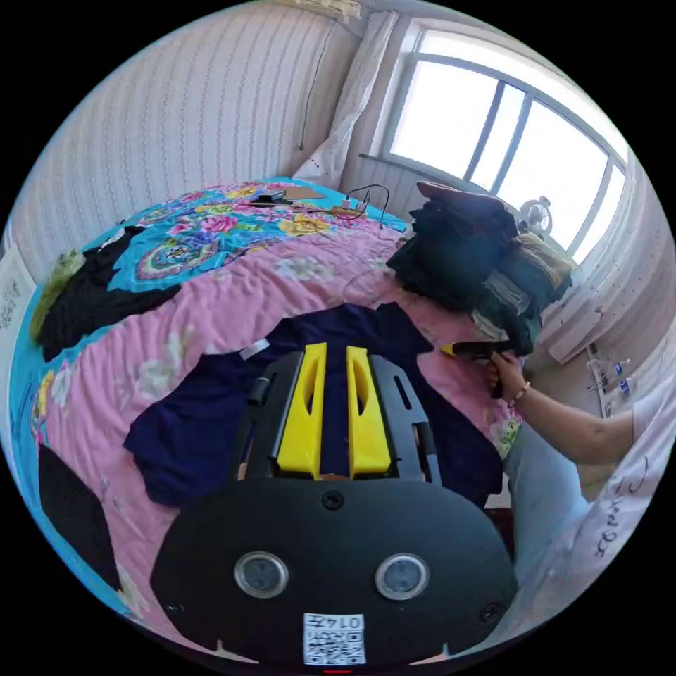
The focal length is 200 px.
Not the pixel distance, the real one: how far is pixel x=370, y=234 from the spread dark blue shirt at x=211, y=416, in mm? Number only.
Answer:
816
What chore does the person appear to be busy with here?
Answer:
Folding clothes on a bed
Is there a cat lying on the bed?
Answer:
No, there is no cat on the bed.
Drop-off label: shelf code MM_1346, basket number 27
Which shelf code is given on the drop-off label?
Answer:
MM_1346
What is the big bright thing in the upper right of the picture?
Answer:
A window
